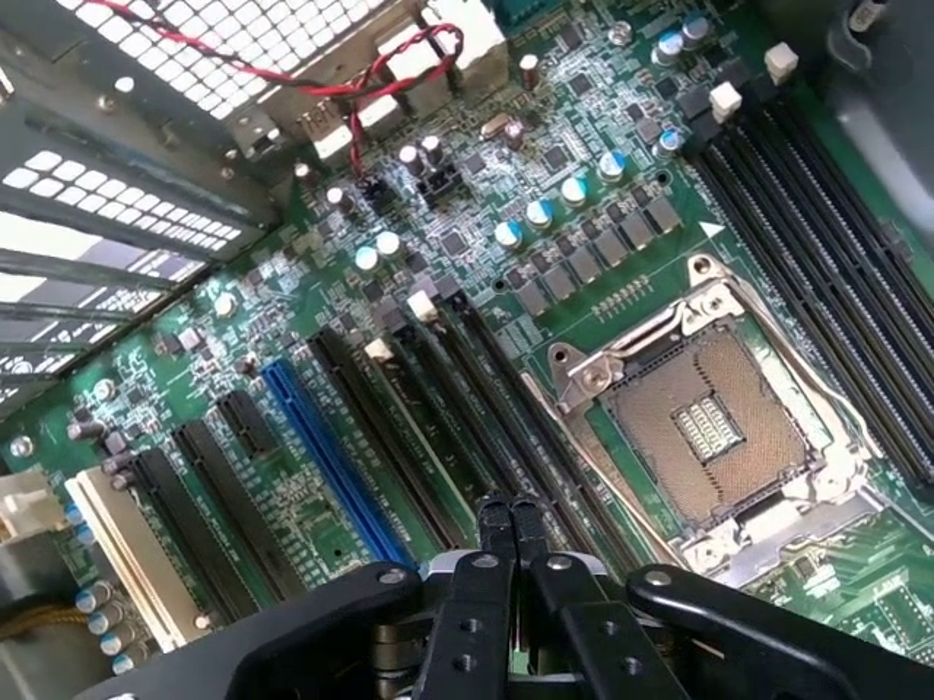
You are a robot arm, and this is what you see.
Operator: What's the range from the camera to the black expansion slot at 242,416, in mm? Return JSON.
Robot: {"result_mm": 202}
